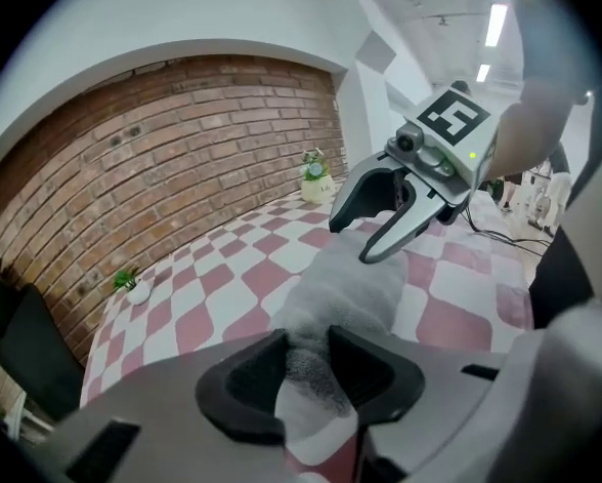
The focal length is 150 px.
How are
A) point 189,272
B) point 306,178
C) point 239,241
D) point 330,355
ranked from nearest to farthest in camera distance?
point 330,355
point 189,272
point 239,241
point 306,178

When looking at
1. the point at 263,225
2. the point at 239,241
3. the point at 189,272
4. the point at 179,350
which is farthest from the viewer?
the point at 263,225

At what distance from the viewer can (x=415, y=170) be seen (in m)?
0.128

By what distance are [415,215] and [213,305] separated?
0.953ft

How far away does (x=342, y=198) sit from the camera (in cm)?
17.5

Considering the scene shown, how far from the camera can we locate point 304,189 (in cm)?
55.2

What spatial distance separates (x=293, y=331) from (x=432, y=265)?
21.6cm

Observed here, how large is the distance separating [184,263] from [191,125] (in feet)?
1.572

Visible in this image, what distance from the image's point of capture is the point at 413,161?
0.128 m

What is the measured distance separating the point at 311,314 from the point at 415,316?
0.397 ft

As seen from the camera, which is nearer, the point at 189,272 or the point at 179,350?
the point at 179,350

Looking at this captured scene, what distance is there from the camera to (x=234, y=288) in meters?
0.241

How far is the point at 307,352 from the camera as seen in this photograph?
92 millimetres

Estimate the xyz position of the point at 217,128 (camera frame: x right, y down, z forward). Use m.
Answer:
(-0.315, -0.429, 0.478)

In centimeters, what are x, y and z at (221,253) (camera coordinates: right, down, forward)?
(-20.1, 3.0, 36.7)

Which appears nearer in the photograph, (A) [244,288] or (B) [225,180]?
(A) [244,288]

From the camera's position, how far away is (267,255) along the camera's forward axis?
30.7cm

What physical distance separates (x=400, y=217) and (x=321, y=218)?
0.918ft

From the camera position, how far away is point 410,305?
145mm

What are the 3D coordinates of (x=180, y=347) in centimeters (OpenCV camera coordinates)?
(-16.8, 14.3, 15.5)

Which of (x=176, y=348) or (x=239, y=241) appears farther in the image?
(x=239, y=241)

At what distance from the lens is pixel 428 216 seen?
0.113 meters

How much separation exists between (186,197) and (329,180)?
1.701 feet
